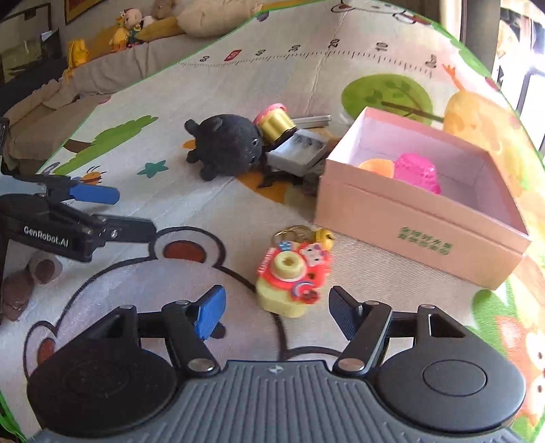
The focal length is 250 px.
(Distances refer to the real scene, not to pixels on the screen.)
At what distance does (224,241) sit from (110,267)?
109 mm

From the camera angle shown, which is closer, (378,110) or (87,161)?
(378,110)

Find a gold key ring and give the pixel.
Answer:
[307,228]

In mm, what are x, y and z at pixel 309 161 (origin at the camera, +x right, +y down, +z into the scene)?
(37, -79, 280)

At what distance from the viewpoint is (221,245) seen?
21.6cm

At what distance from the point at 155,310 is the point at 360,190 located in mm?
180

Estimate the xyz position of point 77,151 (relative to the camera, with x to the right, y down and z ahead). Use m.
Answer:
(-0.418, -0.167, 0.391)

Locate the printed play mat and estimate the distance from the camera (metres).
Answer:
(211,191), 0.273 metres

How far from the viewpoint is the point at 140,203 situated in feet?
0.84

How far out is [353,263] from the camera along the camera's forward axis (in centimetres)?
20.3

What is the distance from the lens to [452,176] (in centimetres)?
30.2

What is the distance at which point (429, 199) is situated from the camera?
16.4cm

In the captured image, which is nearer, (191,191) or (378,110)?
(191,191)

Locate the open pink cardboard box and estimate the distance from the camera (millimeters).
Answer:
[419, 217], 175 millimeters

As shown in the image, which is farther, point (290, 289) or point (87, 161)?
point (87, 161)

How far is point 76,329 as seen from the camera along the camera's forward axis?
14.4 centimetres

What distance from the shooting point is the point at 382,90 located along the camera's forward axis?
0.37 meters

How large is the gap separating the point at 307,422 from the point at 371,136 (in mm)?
364

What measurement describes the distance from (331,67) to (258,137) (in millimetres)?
276

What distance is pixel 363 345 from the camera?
65 mm
